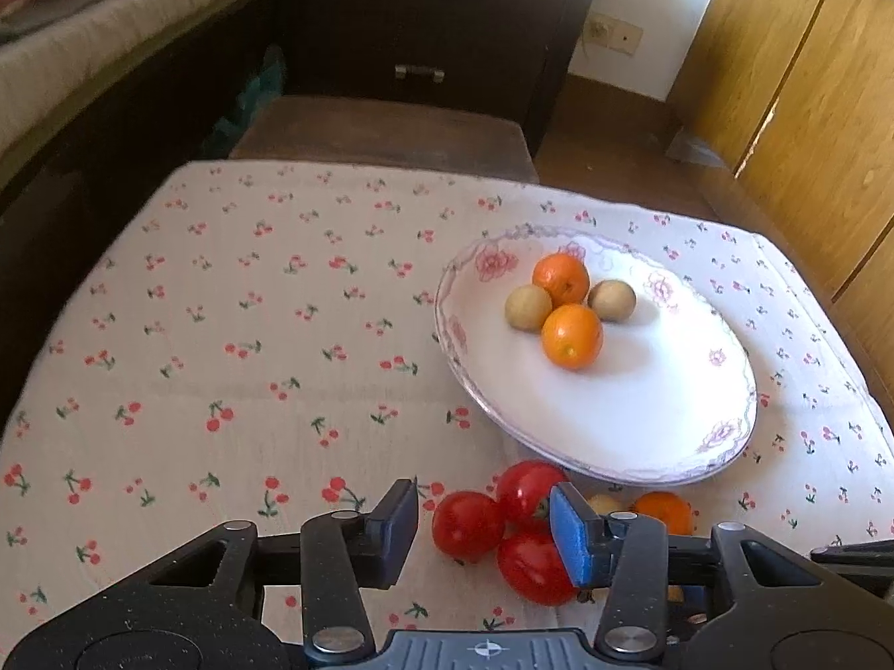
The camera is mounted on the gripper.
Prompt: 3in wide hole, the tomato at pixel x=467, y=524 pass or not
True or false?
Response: true

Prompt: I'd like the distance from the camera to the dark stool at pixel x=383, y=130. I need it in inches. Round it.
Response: 17in

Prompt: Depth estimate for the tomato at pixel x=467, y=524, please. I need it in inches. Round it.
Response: 7in

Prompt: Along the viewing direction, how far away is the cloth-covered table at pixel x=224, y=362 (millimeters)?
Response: 222mm

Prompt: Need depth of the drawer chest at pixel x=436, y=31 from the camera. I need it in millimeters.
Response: 729mm

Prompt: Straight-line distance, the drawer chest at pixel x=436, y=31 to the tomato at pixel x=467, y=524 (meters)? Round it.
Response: 0.88m

